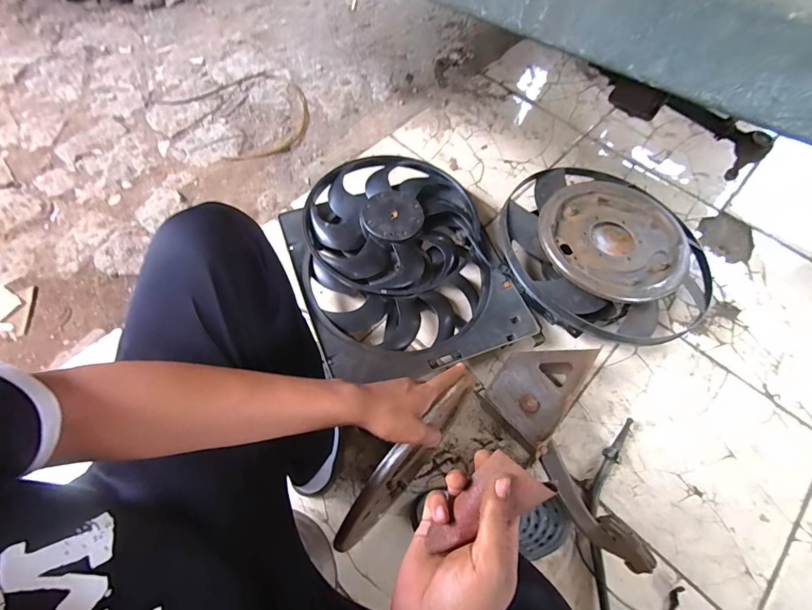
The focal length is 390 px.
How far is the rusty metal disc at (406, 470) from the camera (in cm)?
55.4
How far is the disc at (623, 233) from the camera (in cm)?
81.0
